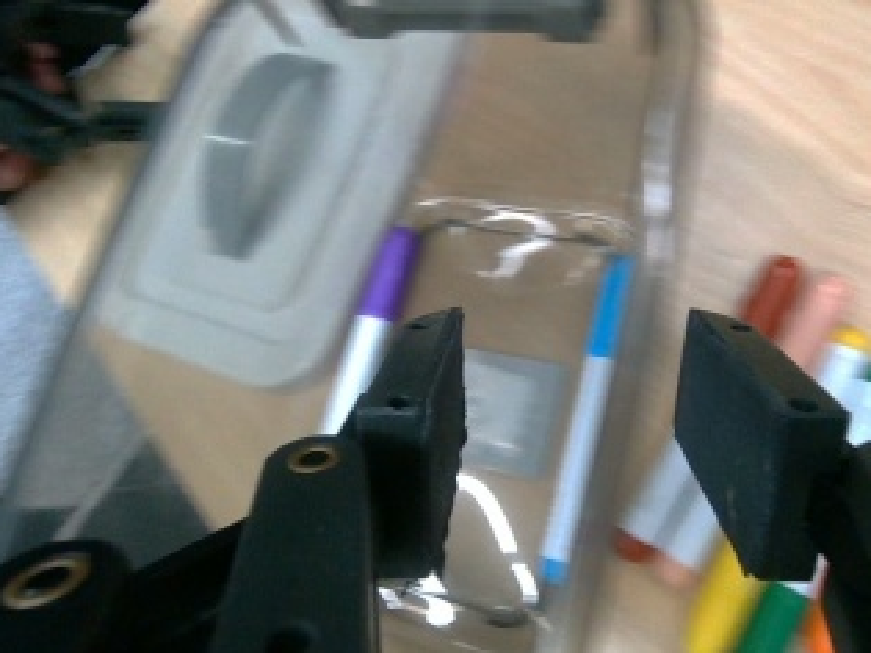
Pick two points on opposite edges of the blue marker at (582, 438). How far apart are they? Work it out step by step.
Real size ≈ 13.8 cm
Edges: (550, 582), (623, 256)
Apparent size = √((623 - 550)² + (582 - 256)²) = 334 px
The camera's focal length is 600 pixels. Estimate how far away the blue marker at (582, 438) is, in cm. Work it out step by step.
Depth = focal length · real size / apparent size = 600 · 13.8 / 334 = 24.8 cm
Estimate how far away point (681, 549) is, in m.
0.222
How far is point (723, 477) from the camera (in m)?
0.088
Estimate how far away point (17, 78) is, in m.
0.322
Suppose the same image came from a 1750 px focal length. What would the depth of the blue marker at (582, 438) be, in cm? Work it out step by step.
Depth = focal length · real size / apparent size = 1750 · 13.8 / 334 = 72.3 cm
